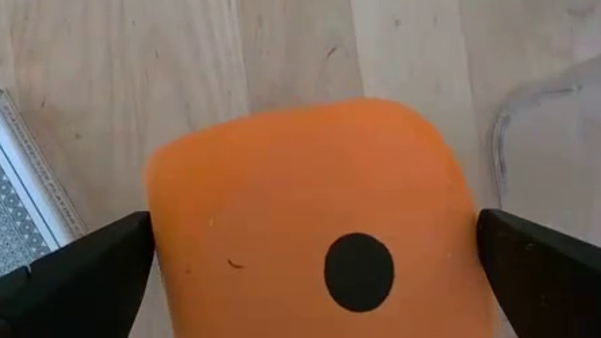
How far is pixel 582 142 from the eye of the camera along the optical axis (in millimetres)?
192

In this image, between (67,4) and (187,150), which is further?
(67,4)

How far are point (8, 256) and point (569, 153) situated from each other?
22.6cm

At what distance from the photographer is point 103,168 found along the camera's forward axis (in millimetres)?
172

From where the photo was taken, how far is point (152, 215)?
0.103m

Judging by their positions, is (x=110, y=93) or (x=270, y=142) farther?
(x=110, y=93)

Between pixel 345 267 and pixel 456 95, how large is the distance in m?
0.114

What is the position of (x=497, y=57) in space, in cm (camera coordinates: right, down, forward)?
(8.3, -4.7, 18.8)

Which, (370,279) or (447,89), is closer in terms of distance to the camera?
(370,279)

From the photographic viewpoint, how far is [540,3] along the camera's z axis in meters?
0.190

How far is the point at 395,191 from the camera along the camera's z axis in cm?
10.6

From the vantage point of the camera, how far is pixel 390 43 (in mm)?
183

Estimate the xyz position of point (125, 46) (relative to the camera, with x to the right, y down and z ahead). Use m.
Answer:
(-0.072, -0.050, 0.171)

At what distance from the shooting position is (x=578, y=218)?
0.633 feet

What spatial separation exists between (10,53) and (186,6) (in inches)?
2.91

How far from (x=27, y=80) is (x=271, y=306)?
0.141m

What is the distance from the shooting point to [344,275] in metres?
0.103
